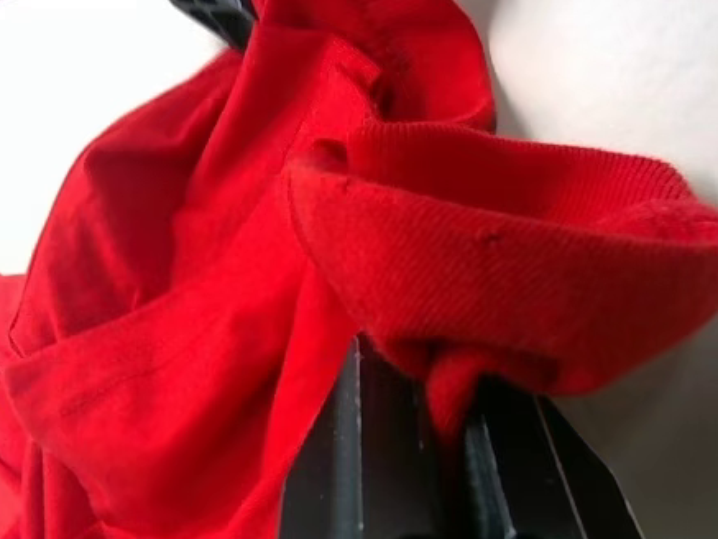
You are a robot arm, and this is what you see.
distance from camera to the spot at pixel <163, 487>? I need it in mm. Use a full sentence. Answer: The camera is separated from the spot at pixel <163, 487> by 126 mm.
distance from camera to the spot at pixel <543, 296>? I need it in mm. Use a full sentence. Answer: The camera is separated from the spot at pixel <543, 296> by 60 mm.
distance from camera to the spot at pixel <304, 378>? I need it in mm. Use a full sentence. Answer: The camera is separated from the spot at pixel <304, 378> by 106 mm.
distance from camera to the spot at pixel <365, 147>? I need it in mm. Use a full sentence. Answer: The camera is separated from the spot at pixel <365, 147> by 78 mm.
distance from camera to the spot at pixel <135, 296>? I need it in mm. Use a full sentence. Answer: The camera is separated from the spot at pixel <135, 296> by 157 mm.
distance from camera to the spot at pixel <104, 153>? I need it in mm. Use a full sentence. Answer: The camera is separated from the spot at pixel <104, 153> by 170 mm.
